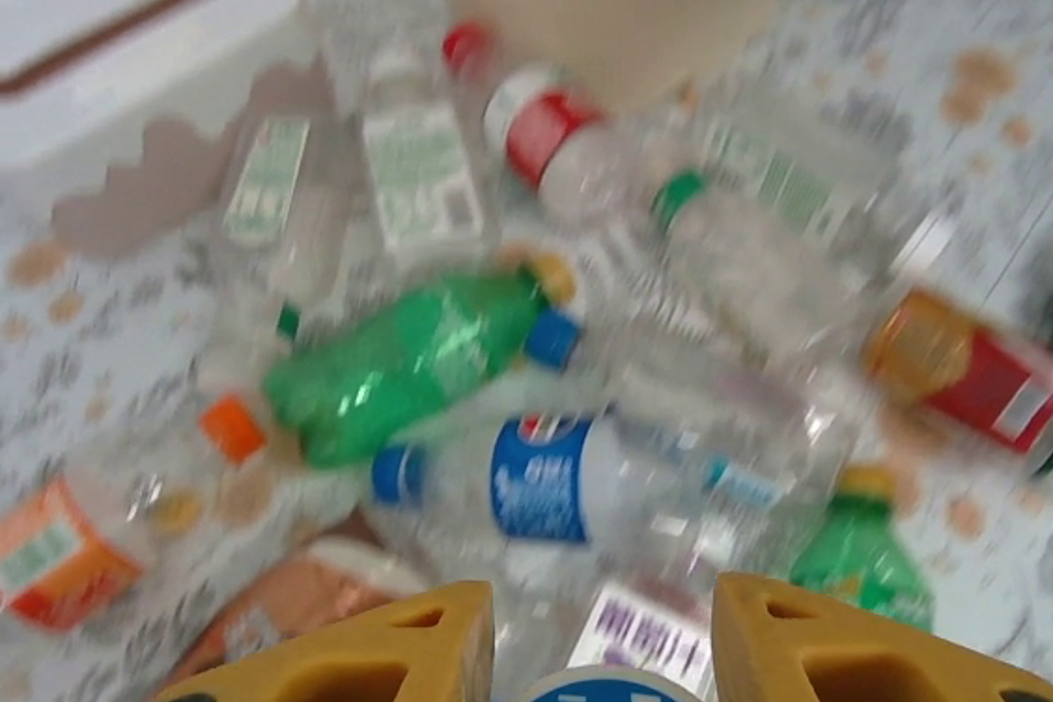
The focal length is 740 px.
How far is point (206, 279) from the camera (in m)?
0.424
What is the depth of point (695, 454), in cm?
34.1
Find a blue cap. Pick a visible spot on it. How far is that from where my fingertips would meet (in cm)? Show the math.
Where the fingertips would meet: at (604, 613), depth ≈ 9.3 cm
Blue cap: at (400, 465), depth ≈ 34.8 cm
Forward = object depth - fingertip depth = 34.8 - 9.3 = 25.5 cm
Right of the fingertips ≈ -9.1 cm
Down from the fingertips ≈ 2.5 cm
Distance = √(forward² + right² + down²) = √(25.5² + (-9.1)² + 2.5²) = 27.2 cm
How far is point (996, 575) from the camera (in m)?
0.364
